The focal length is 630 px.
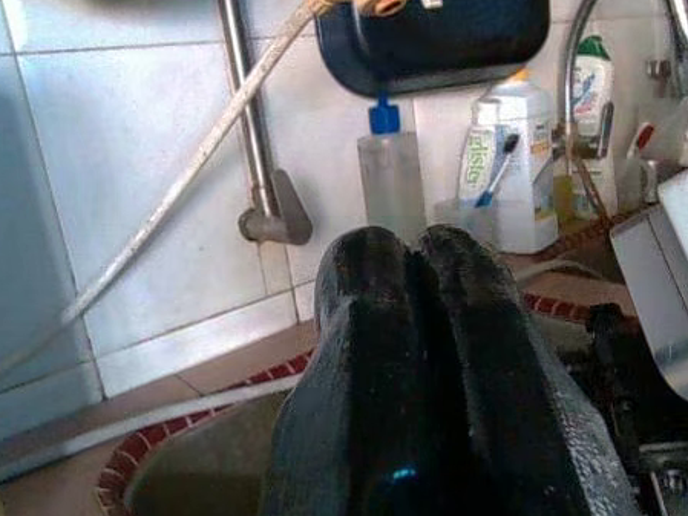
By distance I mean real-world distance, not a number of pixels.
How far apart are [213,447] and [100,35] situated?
1.051 ft

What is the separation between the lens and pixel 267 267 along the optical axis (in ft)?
1.88

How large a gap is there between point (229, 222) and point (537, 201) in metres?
0.35

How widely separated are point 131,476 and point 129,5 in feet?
1.14

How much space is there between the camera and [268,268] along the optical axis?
1.881 feet

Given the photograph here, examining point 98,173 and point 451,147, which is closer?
point 98,173

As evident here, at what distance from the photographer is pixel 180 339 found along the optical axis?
0.53m

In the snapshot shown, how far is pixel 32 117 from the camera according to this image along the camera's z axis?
444 millimetres

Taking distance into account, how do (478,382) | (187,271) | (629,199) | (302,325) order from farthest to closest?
1. (629,199)
2. (302,325)
3. (187,271)
4. (478,382)

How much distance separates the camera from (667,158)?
2.737ft

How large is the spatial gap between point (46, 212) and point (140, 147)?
85 mm

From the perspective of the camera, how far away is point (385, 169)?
580 millimetres

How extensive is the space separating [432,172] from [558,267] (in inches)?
6.78

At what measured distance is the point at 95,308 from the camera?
0.48 metres

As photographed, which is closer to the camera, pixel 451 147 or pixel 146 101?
pixel 146 101

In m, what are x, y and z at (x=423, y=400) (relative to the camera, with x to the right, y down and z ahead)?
(0.008, 0.014, 0.062)

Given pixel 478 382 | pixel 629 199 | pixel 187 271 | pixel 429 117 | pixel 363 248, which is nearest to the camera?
pixel 478 382

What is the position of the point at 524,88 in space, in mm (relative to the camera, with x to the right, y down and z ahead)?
(200, -189, 670)

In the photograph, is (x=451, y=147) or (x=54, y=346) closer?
(x=54, y=346)

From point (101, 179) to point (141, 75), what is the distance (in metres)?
0.09

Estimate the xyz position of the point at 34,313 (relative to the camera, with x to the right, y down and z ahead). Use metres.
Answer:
(-0.223, 0.039, 0.453)

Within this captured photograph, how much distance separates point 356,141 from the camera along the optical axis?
59.3cm

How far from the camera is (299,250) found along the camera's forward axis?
0.59 m
